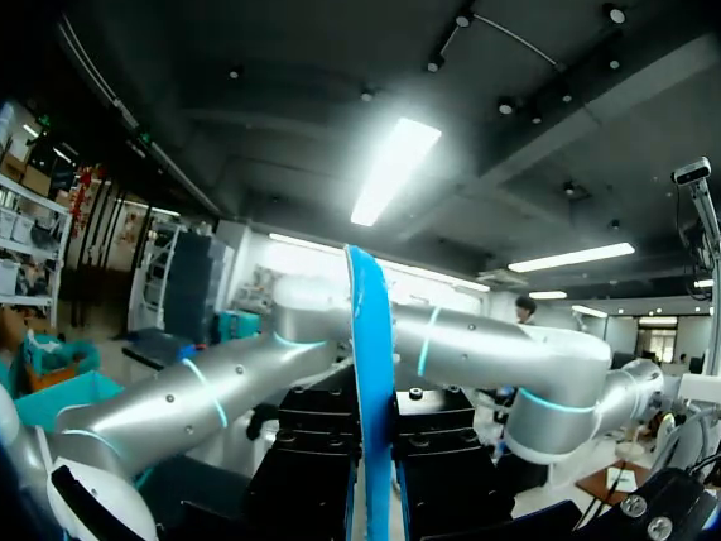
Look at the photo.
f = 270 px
- point (364, 235) depth estimate: 4.73 m
- Euclidean point (238, 302)–point (529, 194): 4.85 m
- point (529, 194) depth value: 2.42 m
